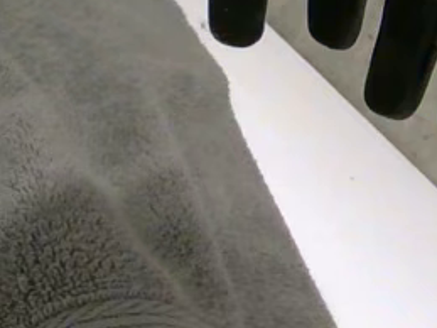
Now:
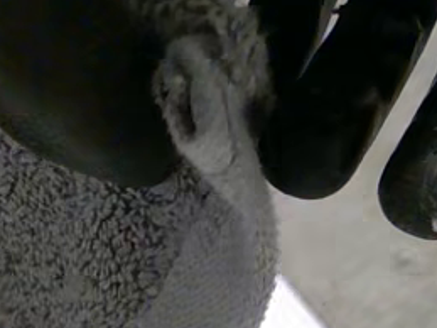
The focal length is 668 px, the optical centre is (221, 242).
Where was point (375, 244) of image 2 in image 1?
out of view
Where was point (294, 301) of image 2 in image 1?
out of view
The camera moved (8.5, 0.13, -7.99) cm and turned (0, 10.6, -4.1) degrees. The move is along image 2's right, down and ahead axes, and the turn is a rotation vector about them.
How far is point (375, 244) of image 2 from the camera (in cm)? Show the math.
Match in image 1: out of view, so can't triangulate
Depth by eye ≈ 66.3 cm
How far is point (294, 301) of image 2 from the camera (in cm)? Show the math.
Match in image 1: out of view, so can't triangulate
Depth by eye ≈ 68.3 cm
